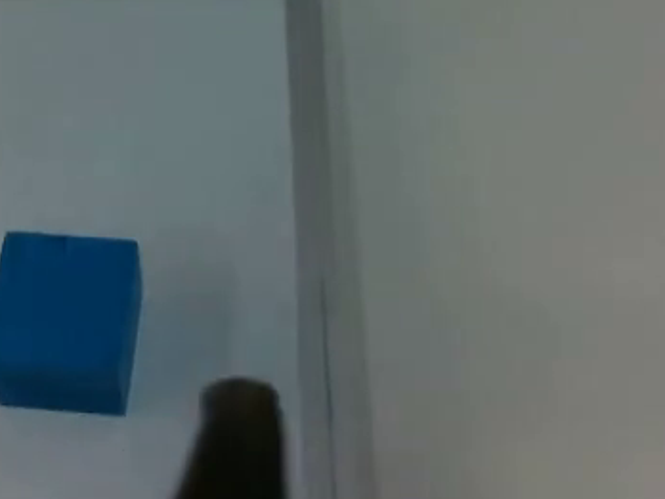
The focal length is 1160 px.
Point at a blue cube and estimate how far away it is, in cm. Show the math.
Pixel: (64, 322)
Edges: (52, 410), (68, 235)
Apparent size = sqrt((68 - 52)^2 + (410 - 235)^2) = 176 px
Actual size: about 6.6 cm
Depth = focal length * actual size / apparent size = 1160 * 6.6 / 176 = 43.5 cm
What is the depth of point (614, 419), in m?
0.43
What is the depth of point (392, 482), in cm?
42.1
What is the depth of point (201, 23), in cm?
54.3
